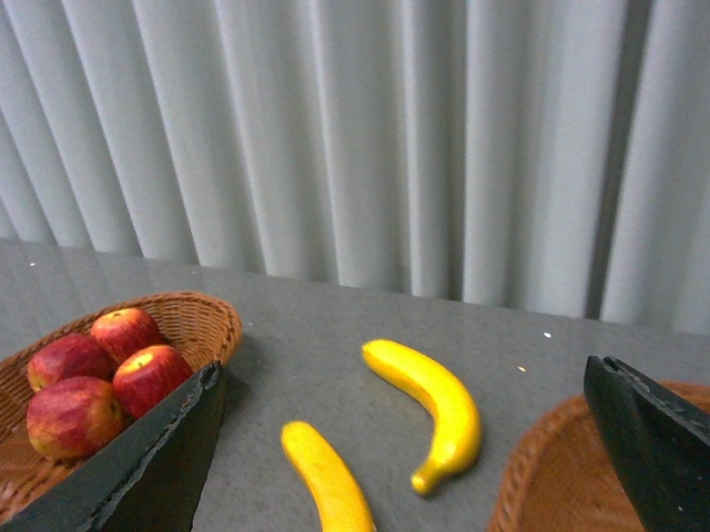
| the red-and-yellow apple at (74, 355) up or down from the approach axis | down |
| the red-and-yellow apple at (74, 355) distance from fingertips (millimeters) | 441 |
